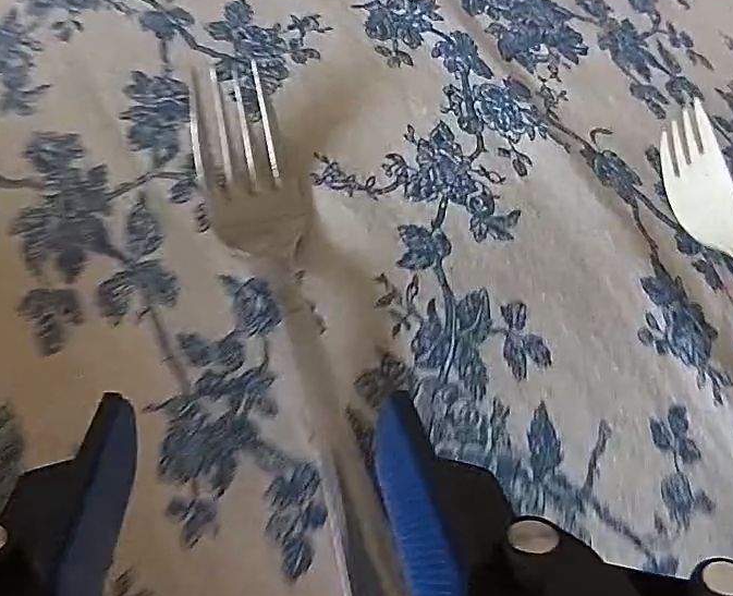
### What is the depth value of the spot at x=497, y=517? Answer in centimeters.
I'd say 8.4 centimetres.

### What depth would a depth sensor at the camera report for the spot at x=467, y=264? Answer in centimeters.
The camera is 19.2 centimetres from the spot at x=467, y=264.

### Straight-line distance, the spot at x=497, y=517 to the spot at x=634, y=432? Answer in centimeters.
It's about 11.4 centimetres.

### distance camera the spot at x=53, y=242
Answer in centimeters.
Roughly 16.9 centimetres.

